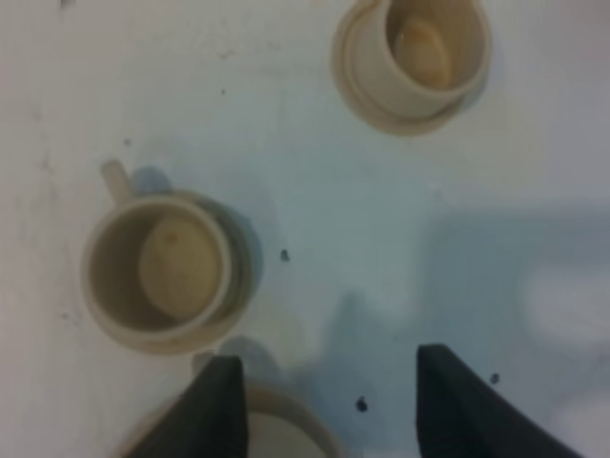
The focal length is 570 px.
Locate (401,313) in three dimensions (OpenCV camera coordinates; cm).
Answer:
(4.9, 4.0, 28.4)

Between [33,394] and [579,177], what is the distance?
0.293 metres

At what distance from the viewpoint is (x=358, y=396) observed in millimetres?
273

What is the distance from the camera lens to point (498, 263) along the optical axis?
301mm

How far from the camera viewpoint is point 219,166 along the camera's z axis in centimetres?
27.1

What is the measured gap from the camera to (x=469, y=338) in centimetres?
29.1

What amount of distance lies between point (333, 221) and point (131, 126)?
4.11 inches

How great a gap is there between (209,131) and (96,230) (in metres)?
0.078

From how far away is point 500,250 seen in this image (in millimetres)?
302

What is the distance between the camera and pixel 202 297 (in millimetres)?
253

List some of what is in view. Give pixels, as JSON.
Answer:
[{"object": "teapot", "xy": [286, 428]}]

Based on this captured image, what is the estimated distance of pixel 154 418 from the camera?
0.250 metres

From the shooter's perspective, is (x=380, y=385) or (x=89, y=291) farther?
(x=380, y=385)

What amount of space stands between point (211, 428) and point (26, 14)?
24.1cm

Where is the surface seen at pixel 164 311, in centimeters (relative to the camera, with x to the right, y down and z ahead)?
(-6.0, 3.4, 25.0)

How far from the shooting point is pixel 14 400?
23.8 cm
